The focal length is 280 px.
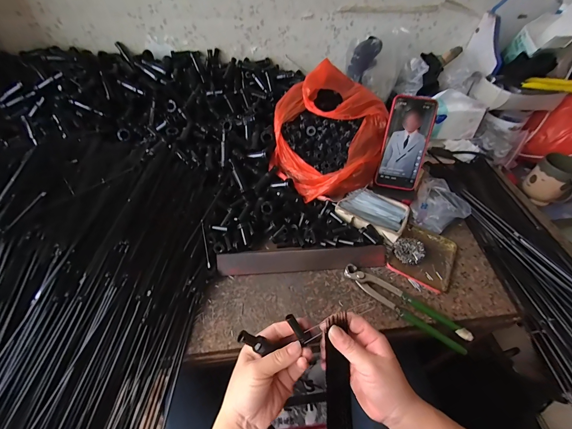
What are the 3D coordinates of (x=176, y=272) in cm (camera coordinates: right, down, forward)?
(-16.5, 8.8, 41.4)

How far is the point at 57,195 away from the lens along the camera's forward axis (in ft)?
1.408

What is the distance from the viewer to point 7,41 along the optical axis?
61.5cm

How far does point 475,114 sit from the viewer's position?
669mm

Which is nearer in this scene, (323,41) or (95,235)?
(95,235)

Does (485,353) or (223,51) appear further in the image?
(485,353)

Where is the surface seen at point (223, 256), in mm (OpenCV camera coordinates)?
(-104, 70, 453)

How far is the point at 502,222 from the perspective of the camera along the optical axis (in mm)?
526

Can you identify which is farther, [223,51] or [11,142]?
[223,51]

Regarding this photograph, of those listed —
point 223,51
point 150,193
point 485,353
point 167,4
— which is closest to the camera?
point 150,193

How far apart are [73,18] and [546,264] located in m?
1.061

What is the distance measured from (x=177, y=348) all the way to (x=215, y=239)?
0.557 feet

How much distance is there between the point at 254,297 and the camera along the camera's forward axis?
0.433 metres

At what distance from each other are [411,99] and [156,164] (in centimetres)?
47.3

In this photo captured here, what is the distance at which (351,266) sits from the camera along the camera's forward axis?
18.13 inches

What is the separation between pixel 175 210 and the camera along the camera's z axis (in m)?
0.456

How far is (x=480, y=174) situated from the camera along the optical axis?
0.647m

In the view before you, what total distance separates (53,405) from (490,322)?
61.6 centimetres

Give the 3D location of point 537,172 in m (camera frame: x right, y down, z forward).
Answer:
(0.610, -0.102, 0.667)

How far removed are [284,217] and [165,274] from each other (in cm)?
22.5

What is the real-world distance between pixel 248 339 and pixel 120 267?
22.1cm

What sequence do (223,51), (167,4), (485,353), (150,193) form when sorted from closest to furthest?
(150,193)
(167,4)
(223,51)
(485,353)

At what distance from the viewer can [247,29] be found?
674 millimetres
